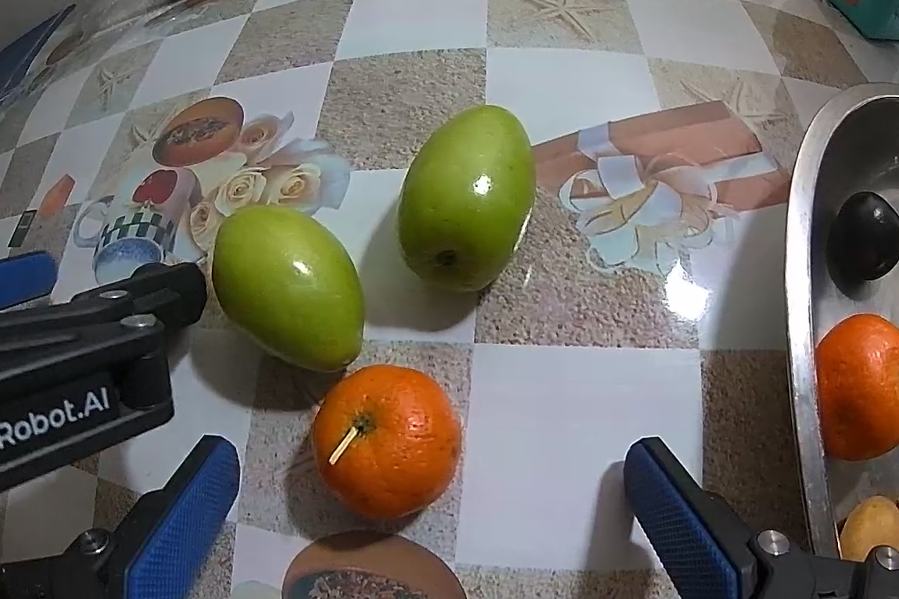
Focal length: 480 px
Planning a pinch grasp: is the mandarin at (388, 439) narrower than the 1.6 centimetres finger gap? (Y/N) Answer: N
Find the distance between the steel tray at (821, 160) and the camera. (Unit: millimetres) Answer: The steel tray at (821, 160) sits about 101 millimetres away.
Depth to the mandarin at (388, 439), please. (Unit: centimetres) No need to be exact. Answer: Close to 10 centimetres.
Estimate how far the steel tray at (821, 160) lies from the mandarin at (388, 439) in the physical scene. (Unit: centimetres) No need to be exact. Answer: I'd say 14 centimetres.
